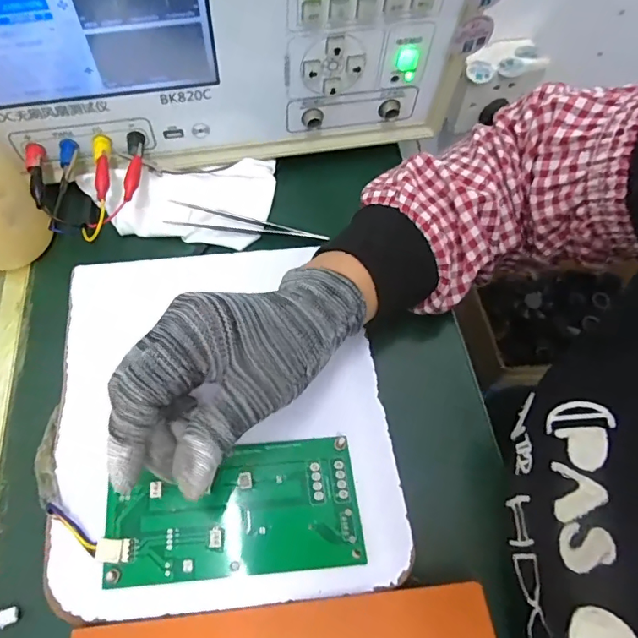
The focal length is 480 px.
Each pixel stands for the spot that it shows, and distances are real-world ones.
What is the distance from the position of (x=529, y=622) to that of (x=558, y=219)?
0.700ft

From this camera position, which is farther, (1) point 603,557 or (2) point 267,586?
(2) point 267,586

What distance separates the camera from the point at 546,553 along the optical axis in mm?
229

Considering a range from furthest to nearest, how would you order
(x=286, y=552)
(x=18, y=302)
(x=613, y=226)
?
1. (x=18, y=302)
2. (x=613, y=226)
3. (x=286, y=552)

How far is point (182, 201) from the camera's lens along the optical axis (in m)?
0.350

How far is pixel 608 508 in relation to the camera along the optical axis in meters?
0.212

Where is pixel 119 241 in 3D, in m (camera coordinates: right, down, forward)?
(-0.154, -0.060, 0.351)

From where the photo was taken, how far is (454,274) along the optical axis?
1.033ft

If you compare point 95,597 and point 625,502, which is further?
point 95,597

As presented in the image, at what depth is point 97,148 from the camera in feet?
1.091

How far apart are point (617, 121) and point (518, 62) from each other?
30.8 centimetres

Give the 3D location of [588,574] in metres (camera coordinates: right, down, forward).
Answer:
(0.104, 0.100, 0.209)

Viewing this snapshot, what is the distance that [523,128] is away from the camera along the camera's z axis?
12.94 inches

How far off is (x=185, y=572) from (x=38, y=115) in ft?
1.001

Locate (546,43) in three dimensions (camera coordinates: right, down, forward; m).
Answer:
(0.261, -0.323, 0.588)

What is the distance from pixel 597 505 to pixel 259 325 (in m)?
0.159

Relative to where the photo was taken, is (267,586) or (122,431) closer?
(122,431)

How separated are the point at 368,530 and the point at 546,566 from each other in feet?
0.274

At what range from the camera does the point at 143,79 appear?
304 mm

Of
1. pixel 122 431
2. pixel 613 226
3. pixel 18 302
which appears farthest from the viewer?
pixel 18 302

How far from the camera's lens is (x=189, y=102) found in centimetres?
32.6

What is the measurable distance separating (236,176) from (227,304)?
0.177 meters

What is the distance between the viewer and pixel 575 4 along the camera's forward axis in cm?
54.3
